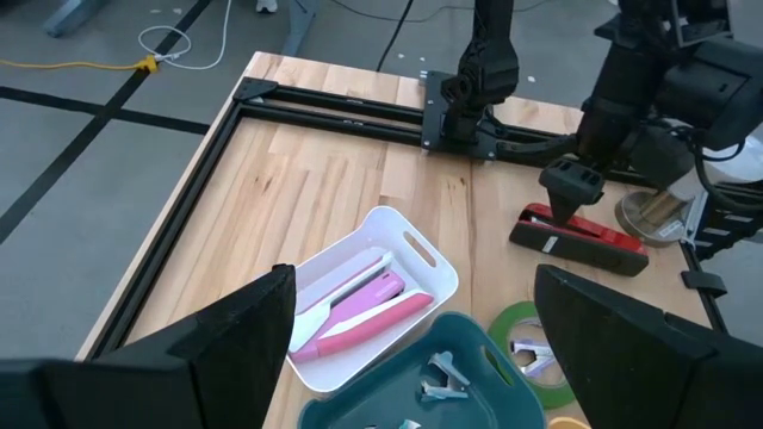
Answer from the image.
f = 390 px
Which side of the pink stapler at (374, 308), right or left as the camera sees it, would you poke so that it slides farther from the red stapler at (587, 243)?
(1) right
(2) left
1
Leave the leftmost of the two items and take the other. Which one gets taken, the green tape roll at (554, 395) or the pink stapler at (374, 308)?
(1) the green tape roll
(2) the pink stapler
1
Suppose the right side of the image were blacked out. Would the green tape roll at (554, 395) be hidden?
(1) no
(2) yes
2
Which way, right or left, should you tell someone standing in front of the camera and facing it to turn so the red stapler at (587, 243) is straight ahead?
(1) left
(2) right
1
